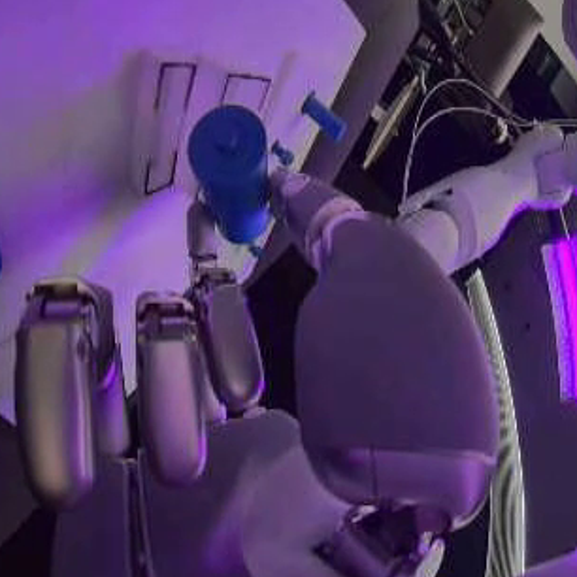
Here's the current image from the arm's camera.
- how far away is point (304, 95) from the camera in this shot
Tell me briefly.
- Around 20.3 cm.
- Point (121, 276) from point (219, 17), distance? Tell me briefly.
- ~13.7 cm
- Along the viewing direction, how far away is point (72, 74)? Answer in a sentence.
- I'd estimate 5.3 cm.
